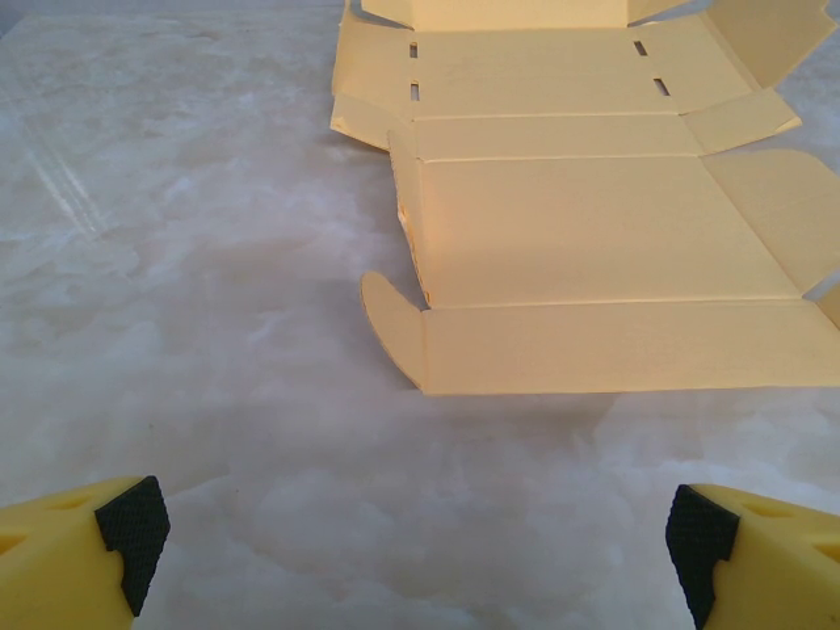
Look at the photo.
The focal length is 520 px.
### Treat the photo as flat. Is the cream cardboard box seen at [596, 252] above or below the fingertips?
Above.

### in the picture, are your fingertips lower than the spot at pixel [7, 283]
Yes.

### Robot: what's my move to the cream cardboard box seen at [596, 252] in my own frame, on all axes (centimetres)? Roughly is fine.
8 cm to the right, 0 cm up and 14 cm forward.

